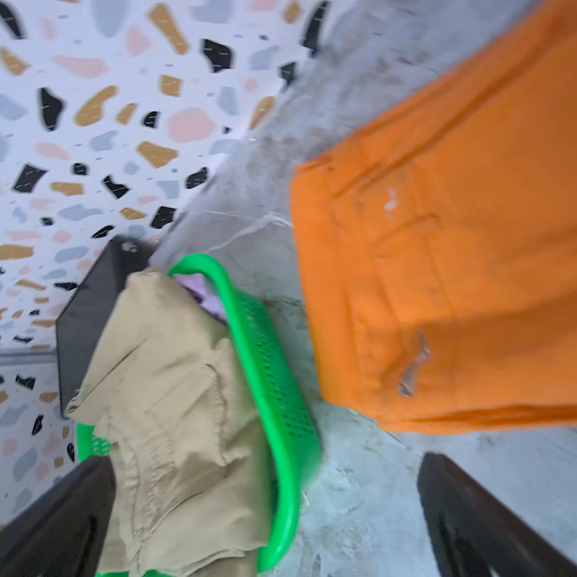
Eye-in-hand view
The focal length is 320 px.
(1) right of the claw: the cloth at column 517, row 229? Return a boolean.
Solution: True
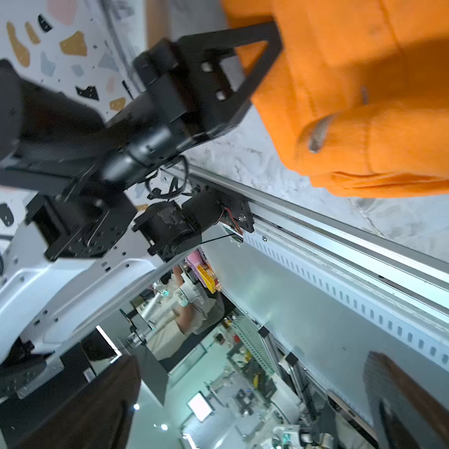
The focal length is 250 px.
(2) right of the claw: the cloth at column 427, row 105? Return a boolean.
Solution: True
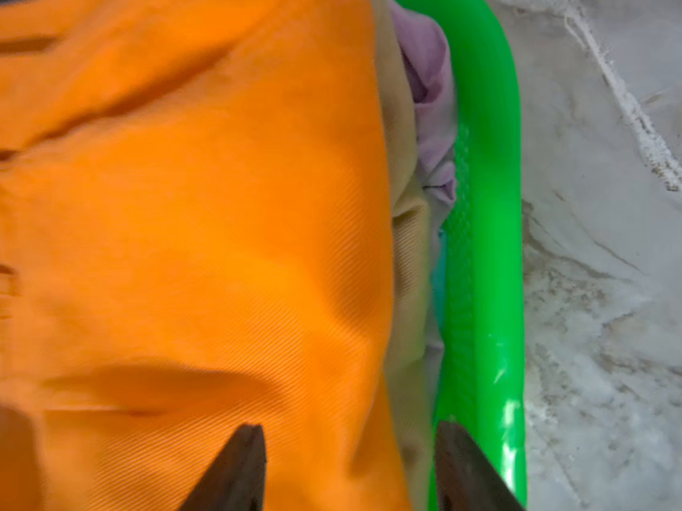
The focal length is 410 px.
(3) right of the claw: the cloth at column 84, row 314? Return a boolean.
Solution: False
